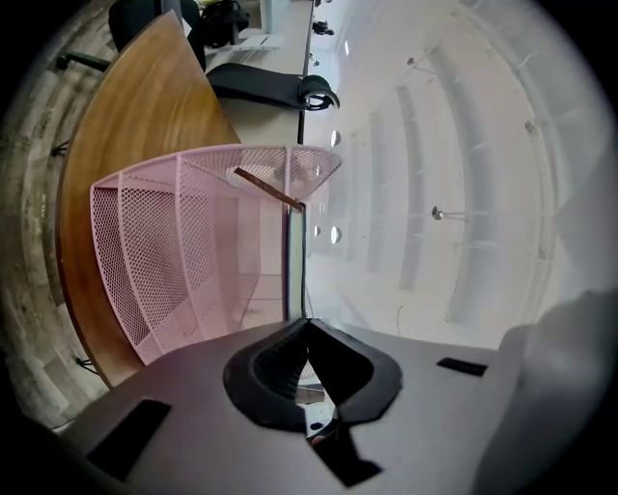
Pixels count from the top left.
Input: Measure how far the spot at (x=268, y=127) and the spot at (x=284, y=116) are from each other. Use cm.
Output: Close to 10 centimeters.
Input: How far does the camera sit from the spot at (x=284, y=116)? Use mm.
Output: 577 millimeters from the camera.
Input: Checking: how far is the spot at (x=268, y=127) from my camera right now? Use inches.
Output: 23 inches, roughly.
